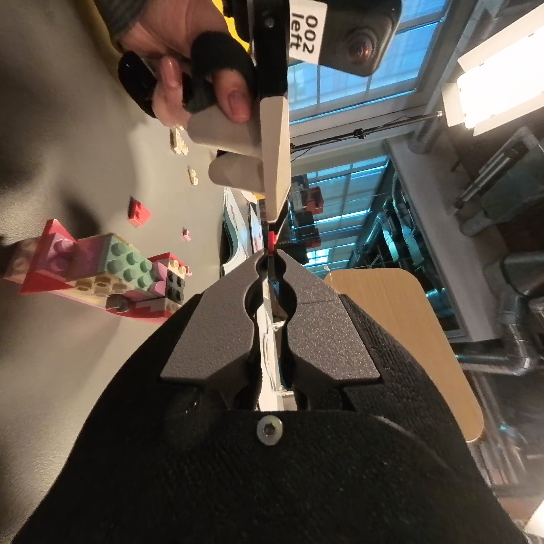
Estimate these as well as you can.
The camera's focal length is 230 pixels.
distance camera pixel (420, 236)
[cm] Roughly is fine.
Estimated at 355 cm.
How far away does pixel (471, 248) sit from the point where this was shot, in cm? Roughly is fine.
Roughly 272 cm.
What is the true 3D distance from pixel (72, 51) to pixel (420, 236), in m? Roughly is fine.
Somewhere around 4.21 m.
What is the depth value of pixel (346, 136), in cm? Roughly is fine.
Somewhere near 100 cm.
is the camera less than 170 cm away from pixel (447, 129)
no
